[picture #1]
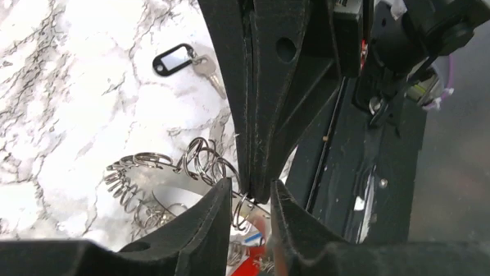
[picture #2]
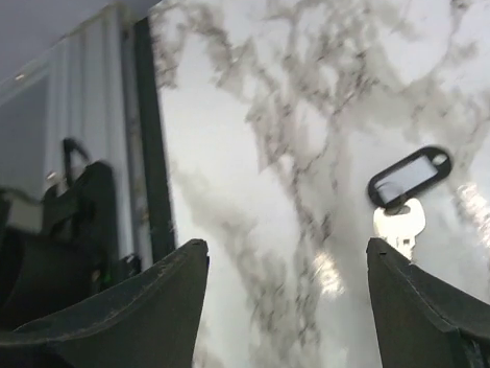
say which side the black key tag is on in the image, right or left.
right

